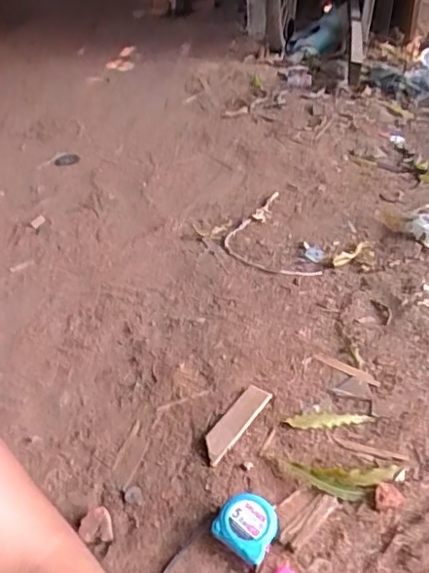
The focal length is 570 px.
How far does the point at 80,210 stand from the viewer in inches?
51.87

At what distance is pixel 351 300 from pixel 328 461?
0.344 m

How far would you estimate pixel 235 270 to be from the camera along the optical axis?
105.9 centimetres

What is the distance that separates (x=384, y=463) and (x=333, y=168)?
872 mm

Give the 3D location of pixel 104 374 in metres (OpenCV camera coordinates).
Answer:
(-0.168, 0.135, 0.871)

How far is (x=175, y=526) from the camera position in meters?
0.648

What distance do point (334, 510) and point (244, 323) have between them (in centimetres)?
36.0

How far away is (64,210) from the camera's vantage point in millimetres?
1317

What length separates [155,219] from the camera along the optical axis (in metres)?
1.259

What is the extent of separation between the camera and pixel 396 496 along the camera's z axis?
25.70 inches

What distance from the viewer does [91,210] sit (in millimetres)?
1315

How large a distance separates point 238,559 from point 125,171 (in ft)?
3.643

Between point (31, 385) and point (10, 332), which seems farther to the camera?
point (10, 332)

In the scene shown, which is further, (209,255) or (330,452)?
(209,255)

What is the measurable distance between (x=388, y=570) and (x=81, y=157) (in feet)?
4.394

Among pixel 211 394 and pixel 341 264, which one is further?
pixel 341 264

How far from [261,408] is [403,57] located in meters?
2.009

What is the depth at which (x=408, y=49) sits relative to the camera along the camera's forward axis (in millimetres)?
2324

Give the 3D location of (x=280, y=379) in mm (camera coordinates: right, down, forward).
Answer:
(96, 135, 821)

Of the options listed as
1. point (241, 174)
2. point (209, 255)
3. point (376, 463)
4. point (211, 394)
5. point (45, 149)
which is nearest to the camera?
point (376, 463)

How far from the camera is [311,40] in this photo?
234.8cm

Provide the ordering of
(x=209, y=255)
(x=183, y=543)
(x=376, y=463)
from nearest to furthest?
(x=183, y=543) < (x=376, y=463) < (x=209, y=255)

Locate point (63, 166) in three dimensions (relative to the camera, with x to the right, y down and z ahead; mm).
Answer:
(-414, -329, 1592)
